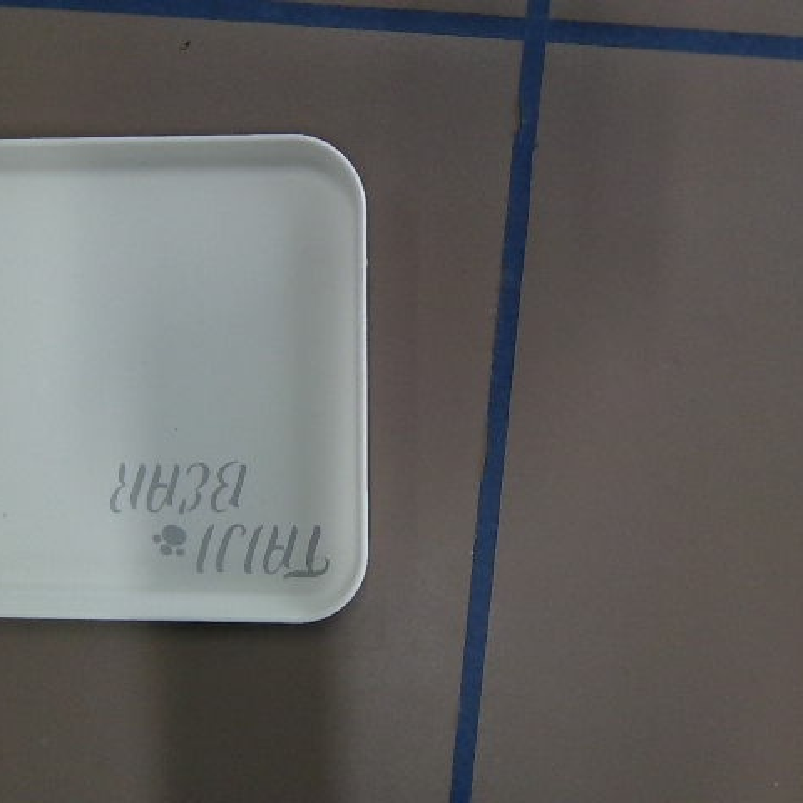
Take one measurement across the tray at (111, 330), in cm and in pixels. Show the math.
Actual size ≈ 22.4 cm
Edge pixels: (112, 139), (112, 618)
Size in pixels = 618 - 139 = 479 px
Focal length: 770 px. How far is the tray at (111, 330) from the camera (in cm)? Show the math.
Distance from the camera = focal length * actual size / size in pixels = 770 * 22.4 / 479 = 36.0 cm
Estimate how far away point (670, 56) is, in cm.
34.6
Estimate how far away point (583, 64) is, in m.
0.348
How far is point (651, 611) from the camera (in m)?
0.363
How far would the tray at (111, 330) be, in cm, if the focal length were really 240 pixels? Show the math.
Distance from the camera = focal length * actual size / size in pixels = 240 * 22.4 / 479 = 11.2 cm
